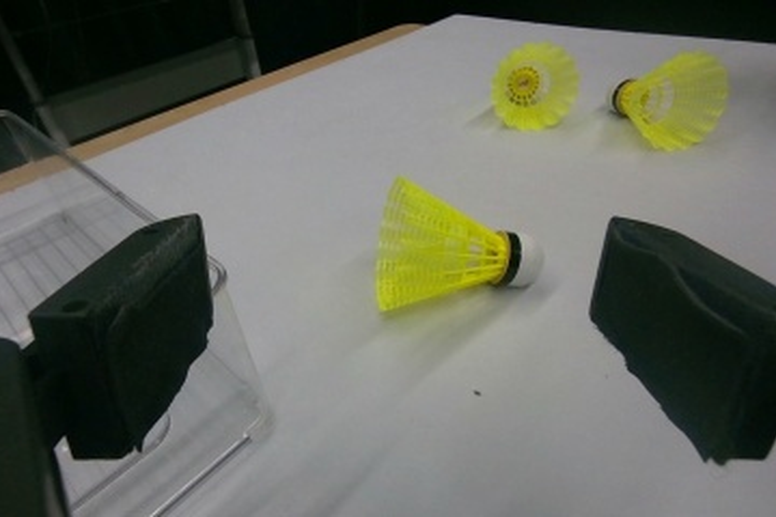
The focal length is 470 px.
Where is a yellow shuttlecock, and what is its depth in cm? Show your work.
Location: (671, 102)
Endpoints: (658, 67), (695, 142)
Size in the image = √((695 − 658)² + (142 − 67)²) = 84 px
Real size ≈ 6.0 cm
Depth = focal length × real size / size in the image = 470 × 6.0 / 84 = 33.6 cm
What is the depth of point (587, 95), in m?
0.422
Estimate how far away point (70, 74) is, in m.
1.477
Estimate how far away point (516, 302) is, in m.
0.231
